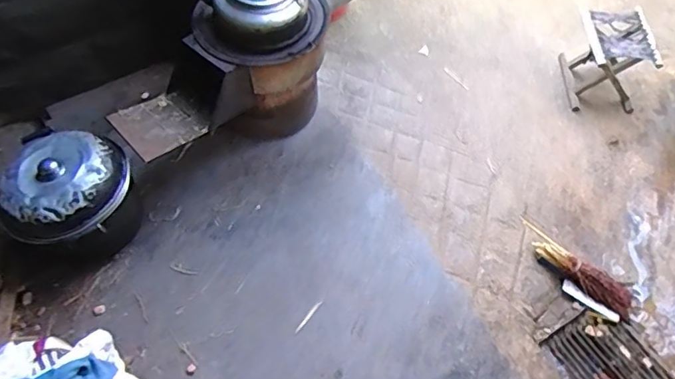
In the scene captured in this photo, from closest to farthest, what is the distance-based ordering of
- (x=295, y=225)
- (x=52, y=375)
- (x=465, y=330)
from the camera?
(x=52, y=375)
(x=465, y=330)
(x=295, y=225)

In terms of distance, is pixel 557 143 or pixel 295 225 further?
pixel 557 143

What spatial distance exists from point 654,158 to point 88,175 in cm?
192.6

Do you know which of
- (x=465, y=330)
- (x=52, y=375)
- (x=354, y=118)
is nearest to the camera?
(x=52, y=375)

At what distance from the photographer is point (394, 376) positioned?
1.351 metres

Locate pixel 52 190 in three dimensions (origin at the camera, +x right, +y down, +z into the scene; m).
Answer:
(-0.721, 0.002, 1.356)

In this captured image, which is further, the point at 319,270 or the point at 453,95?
the point at 453,95

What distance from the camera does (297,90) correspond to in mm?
1616

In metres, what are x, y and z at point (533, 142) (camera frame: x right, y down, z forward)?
(0.743, -0.178, 1.929)

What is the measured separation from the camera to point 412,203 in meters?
1.638

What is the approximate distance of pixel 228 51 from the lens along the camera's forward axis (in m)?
1.455

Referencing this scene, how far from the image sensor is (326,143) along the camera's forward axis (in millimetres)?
1766

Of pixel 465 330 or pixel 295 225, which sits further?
pixel 295 225

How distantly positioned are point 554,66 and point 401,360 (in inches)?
60.57

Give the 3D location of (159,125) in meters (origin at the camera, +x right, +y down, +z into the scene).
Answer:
(-0.520, -0.188, 1.545)

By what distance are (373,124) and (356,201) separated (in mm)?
395

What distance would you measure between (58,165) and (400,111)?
1.161m

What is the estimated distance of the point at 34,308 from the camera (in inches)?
59.30

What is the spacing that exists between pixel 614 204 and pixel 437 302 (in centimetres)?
83.9

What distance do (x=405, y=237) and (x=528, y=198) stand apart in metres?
0.541

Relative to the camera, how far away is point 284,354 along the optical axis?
139.0 cm

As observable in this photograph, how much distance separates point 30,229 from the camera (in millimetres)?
1354

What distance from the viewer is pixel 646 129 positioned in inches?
77.94
